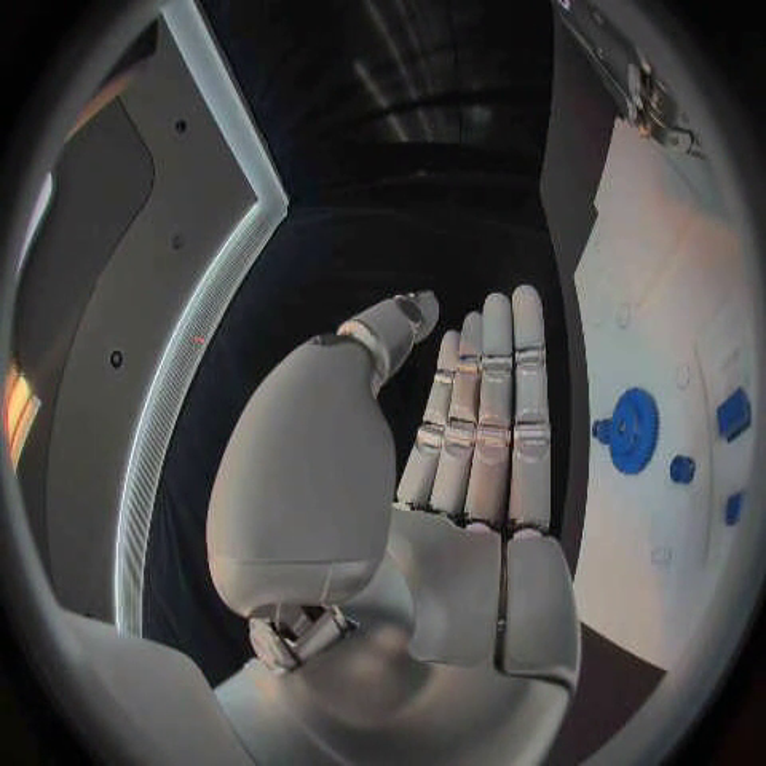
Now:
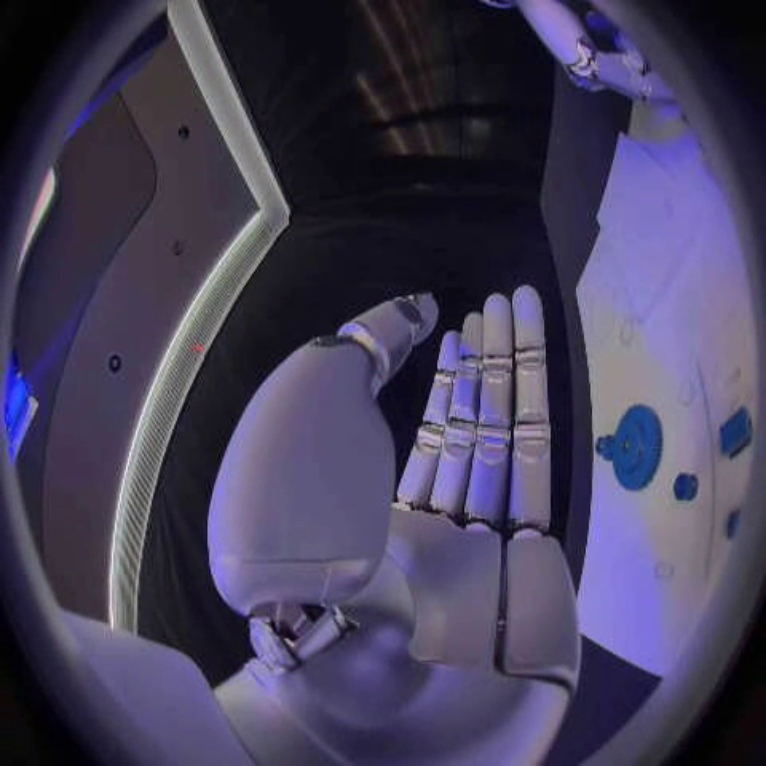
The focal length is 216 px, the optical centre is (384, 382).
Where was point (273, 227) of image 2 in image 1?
[272, 218]
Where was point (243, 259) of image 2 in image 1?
[242, 251]
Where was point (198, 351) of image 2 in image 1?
[198, 346]
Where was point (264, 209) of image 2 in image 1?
[262, 200]
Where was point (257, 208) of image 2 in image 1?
[255, 199]
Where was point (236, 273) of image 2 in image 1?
[236, 265]
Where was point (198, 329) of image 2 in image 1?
[199, 322]
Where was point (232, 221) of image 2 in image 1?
[230, 213]
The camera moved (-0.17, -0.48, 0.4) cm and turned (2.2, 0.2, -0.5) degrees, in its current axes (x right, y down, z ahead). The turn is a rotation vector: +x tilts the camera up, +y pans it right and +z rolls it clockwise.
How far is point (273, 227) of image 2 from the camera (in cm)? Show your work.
Match in image 1: (272, 218)
Lens distortion: too large to triangulate
Estimated depth ≈ 135.5 cm
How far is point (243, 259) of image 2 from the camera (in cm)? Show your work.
Match in image 1: (242, 251)
Lens distortion: too large to triangulate
Estimated depth ≈ 124.5 cm
